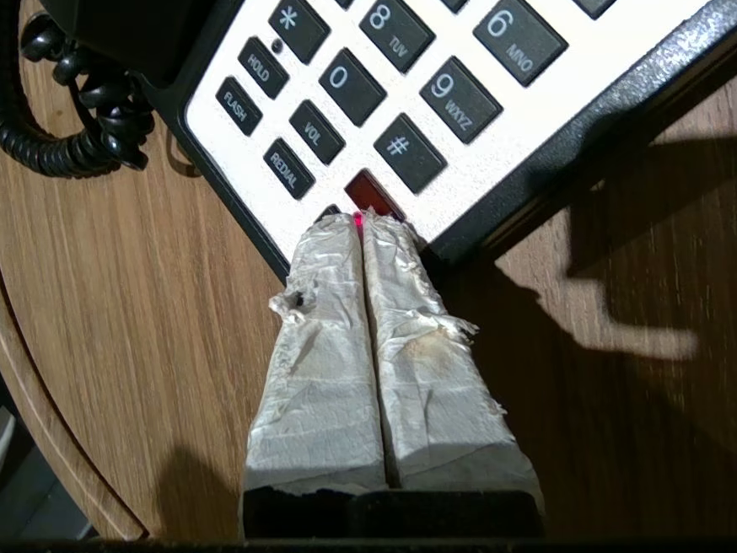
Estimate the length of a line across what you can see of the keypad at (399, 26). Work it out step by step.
Physical span: about 1.0 cm
Edges: (378, 47), (413, 13)
Apparent span = sqrt((413 - 378)^2 + (47 - 13)^2) = 49 px
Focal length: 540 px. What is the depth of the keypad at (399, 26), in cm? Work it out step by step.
Distance from the camera = focal length * physical span / apparent span = 540 * 1.0 / 49 = 11.0 cm
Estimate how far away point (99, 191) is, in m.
0.229
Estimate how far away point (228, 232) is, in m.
0.196
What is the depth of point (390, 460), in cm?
7.4
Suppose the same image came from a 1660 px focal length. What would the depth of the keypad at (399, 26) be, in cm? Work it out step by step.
Distance from the camera = focal length * physical span / apparent span = 1660 * 1.0 / 49 = 33.9 cm
